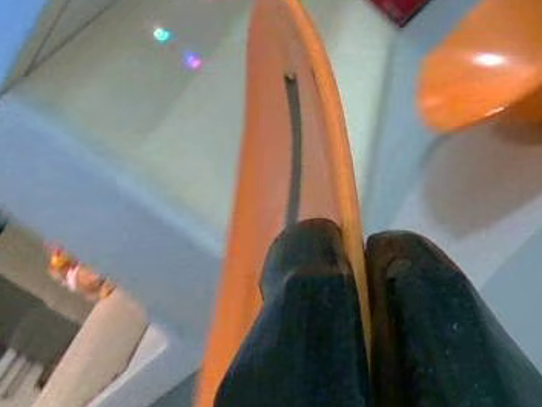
Estimate the camera's range to pixel (168,363). Measure in centimetres. No need to be exact.
52 centimeters
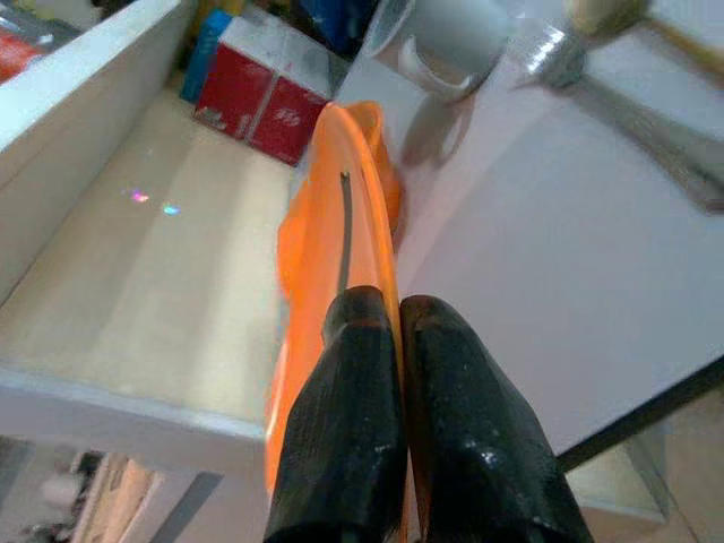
Estimate the camera's range to pixel (673,396). Measure in centimetres. No need to be exact.
15 centimeters
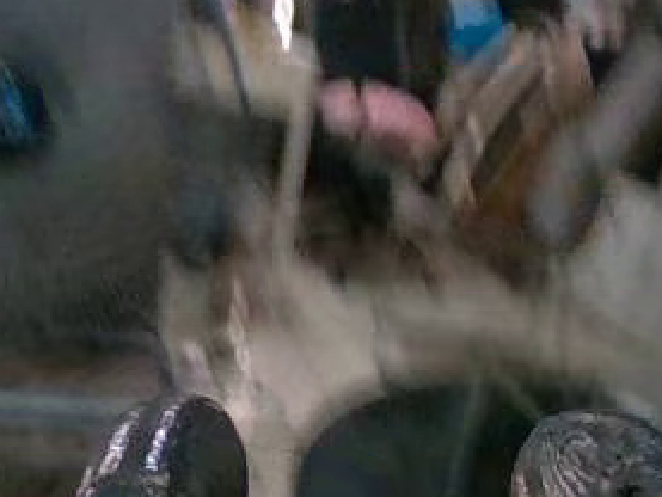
Estimate the camera's range to pixel (96,130). Measure in centimetres. No need to be exact.
93 centimeters
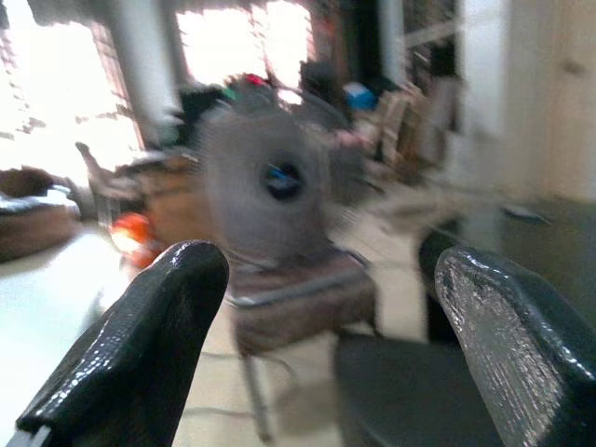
Estimate the camera's range to the small metal-legged stool at (298,298). Measure in centimetres. No need to be exact.
96 centimeters
